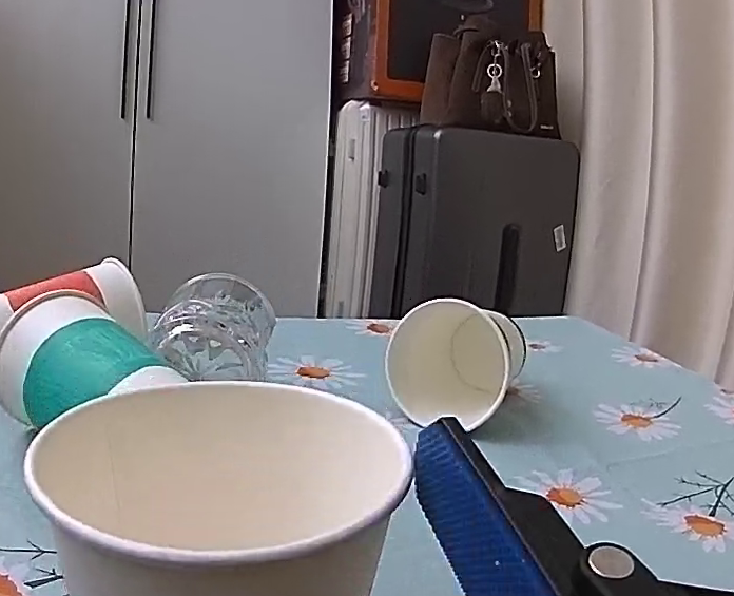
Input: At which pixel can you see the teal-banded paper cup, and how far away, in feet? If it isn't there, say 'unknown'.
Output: [79, 372], 0.8 feet
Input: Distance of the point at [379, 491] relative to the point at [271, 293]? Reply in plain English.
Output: The distance of the point at [271, 293] from the point at [379, 491] is about 5.3 feet.
